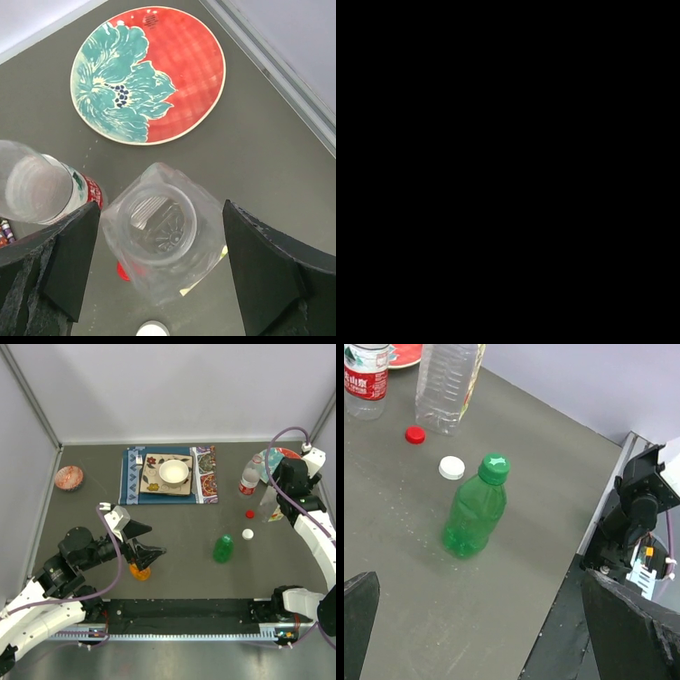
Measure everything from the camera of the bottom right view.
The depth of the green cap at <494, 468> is 14.2 inches.
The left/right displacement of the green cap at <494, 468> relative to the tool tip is 0.6 inches to the right.
